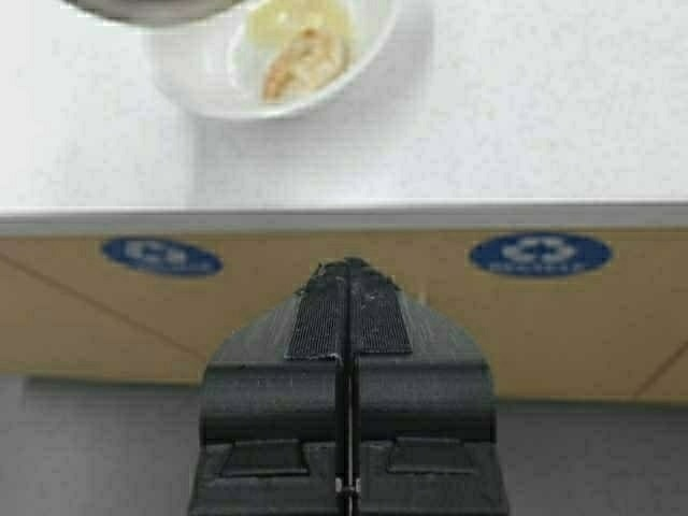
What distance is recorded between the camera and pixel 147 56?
39.4cm

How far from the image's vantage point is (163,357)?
38.71 inches

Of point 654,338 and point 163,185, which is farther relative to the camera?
point 654,338

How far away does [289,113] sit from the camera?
377 millimetres

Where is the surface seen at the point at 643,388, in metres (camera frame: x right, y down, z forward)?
(0.359, 0.195, 0.915)

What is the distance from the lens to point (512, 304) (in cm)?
60.1

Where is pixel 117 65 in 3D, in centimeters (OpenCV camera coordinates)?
(-16.5, -11.5, 44.5)

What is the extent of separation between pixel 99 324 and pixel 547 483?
72.1cm

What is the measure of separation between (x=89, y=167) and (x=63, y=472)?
1.07 metres

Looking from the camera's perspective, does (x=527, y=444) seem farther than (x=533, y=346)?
Yes

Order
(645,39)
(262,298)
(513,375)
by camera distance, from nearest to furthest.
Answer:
(645,39) → (262,298) → (513,375)

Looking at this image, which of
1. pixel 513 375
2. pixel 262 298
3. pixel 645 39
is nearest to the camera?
pixel 645 39

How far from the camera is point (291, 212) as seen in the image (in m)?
0.40

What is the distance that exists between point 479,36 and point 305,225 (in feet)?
0.49

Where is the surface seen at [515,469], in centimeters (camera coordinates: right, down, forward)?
(22.8, 36.5, 110.9)

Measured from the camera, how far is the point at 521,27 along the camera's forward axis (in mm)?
388

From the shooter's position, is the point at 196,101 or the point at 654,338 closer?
the point at 196,101

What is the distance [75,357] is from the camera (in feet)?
3.39

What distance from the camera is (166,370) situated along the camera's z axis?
108.0 centimetres

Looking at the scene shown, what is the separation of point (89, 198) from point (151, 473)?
0.98 meters

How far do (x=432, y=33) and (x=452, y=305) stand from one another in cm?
28.4

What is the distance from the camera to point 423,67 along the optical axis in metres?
0.40

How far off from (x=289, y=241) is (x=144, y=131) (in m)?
0.12
